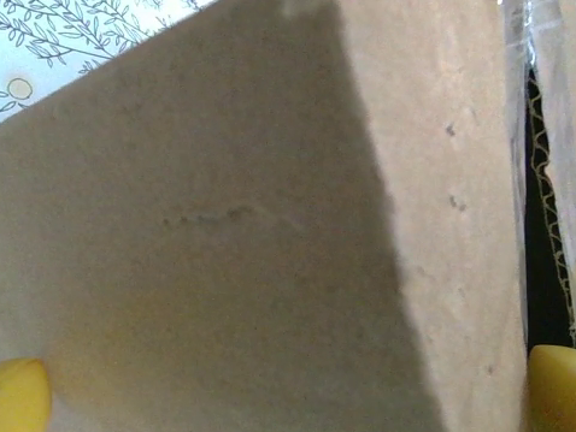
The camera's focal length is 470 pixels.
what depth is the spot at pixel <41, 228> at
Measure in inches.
3.0 in

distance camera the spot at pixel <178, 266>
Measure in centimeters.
6.3 cm

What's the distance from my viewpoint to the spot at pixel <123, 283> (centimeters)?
7.0 cm

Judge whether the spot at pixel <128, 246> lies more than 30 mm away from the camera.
yes

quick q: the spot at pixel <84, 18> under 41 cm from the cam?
yes

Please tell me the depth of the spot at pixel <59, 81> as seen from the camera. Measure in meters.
0.181 m

